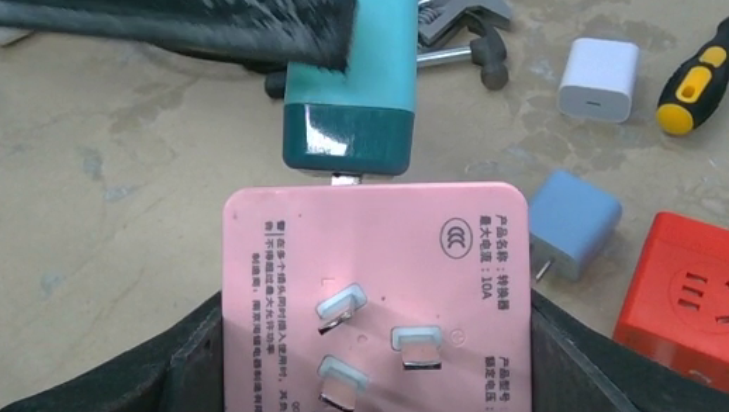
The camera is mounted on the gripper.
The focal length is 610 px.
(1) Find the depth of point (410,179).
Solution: 14.6 in
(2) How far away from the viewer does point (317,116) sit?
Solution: 4.7 in
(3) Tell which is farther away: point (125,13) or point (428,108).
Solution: point (428,108)
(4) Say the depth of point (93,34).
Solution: 3.8 in
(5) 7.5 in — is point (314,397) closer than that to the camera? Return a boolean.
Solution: true
